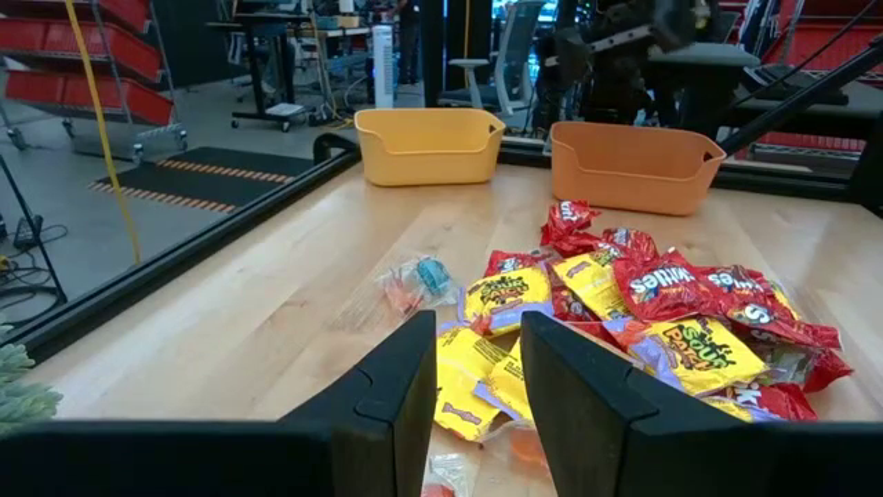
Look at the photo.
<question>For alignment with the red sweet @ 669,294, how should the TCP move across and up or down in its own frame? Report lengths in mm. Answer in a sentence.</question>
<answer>To center the red sweet @ 669,294 on the tool axis, the gripper moves 146mm right and 78mm down.</answer>
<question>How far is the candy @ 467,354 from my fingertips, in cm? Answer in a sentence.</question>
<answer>From the fingertips, the distance to the candy @ 467,354 comes to 19.5cm.</answer>
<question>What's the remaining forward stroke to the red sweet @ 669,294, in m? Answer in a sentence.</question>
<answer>Along the tool axis, the red sweet @ 669,294 sits beyond the tool tip by 0.186m.</answer>
